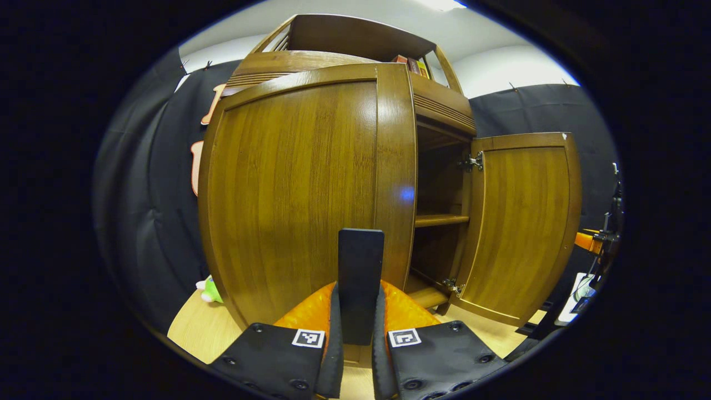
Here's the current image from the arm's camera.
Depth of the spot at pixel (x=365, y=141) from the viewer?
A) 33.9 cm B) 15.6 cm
B
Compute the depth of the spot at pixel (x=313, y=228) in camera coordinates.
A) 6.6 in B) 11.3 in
A
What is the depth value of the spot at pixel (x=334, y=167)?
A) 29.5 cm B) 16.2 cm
B
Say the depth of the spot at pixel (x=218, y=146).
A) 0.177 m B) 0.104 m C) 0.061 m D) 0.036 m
A
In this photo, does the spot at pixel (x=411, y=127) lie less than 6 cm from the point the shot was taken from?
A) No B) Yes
A
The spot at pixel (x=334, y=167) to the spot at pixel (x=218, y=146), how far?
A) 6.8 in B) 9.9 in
A
